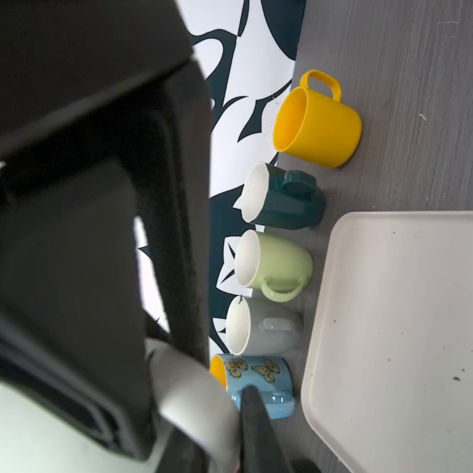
**Looking at the image, is the yellow cup situated on the gripper's left or right?
(A) left
(B) right**
B

**Which is the shorter reach from the fingertips, the teal mug or the handle?
(A) the handle
(B) the teal mug**
A

**How far is the yellow cup in front of your fingers, counting only the direction they point?
(A) 9.1 cm
(B) 4.8 cm
(C) 32.8 cm
(D) 17.3 cm**
C

**Based on the hand-eye camera, up or down to aim at the yellow cup?
(A) up
(B) down**
A

